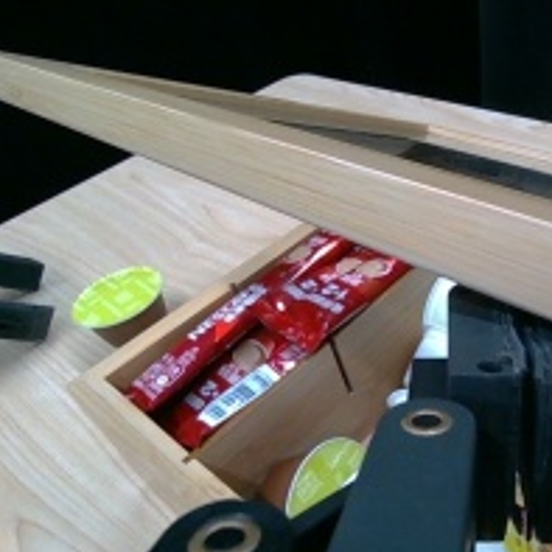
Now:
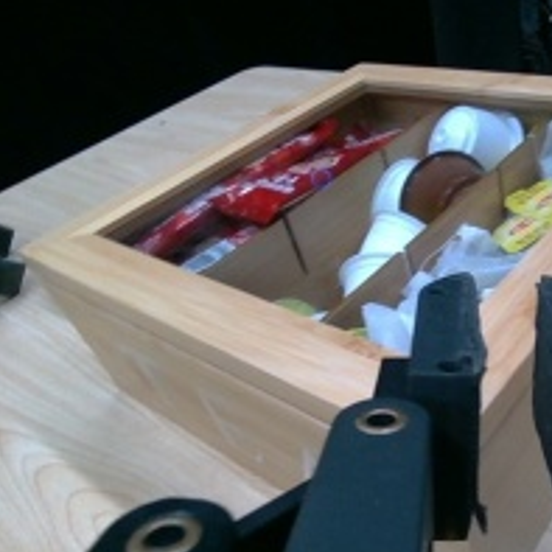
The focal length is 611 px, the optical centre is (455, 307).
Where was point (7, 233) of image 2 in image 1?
[37, 268]
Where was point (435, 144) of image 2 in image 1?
hidden
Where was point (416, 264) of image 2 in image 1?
hidden
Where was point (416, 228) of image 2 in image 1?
hidden
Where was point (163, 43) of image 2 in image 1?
[204, 23]
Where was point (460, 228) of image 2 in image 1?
hidden
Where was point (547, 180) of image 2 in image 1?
out of view
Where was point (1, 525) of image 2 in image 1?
out of view
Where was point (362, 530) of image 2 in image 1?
on the gripper
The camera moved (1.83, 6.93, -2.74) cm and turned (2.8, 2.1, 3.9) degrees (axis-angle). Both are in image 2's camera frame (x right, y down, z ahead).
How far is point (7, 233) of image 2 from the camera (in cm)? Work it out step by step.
In image 1: (37, 268)
Lens distortion: too large to triangulate
Depth by eye ≈ 45.0 cm
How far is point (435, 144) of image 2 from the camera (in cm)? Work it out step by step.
In image 1: hidden, so can't triangulate
Depth by eye ≈ 32.4 cm
